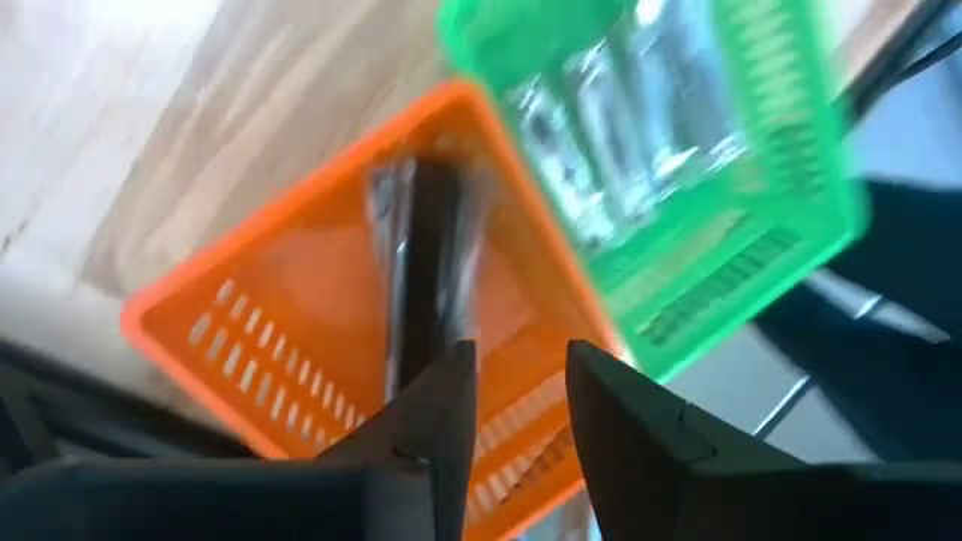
whats the distance to the orange basket at (286, 346) from the gripper fingers
A) 25.1 centimeters
B) 11.9 centimeters
C) 5.6 centimeters
D) 52.9 centimeters
=> B
